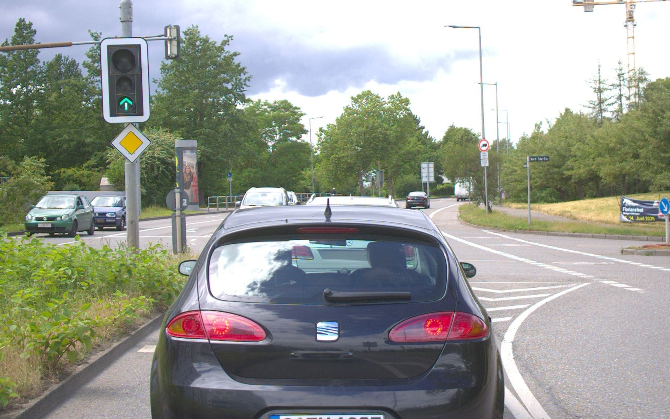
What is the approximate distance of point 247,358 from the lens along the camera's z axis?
17.2 feet

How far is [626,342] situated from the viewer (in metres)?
12.6

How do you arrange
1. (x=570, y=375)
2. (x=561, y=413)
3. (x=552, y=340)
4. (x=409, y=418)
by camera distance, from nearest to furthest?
(x=409, y=418), (x=561, y=413), (x=570, y=375), (x=552, y=340)

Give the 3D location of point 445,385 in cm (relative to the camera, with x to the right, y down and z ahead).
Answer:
(50, 80, 532)

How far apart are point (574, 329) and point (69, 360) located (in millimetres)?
6672

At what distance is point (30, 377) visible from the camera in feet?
27.1

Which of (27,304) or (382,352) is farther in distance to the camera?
(27,304)

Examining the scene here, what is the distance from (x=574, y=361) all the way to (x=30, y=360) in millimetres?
5067

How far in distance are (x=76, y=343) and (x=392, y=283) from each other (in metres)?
3.66

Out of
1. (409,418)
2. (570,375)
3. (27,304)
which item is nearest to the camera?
(409,418)

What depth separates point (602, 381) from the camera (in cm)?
987

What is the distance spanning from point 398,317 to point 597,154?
2870 inches

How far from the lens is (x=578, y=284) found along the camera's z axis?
20183mm

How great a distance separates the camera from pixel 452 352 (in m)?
5.34

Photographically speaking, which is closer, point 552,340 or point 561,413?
point 561,413

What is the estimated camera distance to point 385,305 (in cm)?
585

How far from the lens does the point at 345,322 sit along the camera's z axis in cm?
532

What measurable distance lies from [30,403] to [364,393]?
3462 mm

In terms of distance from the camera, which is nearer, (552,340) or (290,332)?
(290,332)

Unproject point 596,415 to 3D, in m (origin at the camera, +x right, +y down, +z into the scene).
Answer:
(1.84, 1.46, 8.36)

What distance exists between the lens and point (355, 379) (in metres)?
5.26

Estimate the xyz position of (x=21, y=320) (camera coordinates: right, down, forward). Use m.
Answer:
(-2.83, 1.04, 10.86)

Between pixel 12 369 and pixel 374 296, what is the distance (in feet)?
11.2
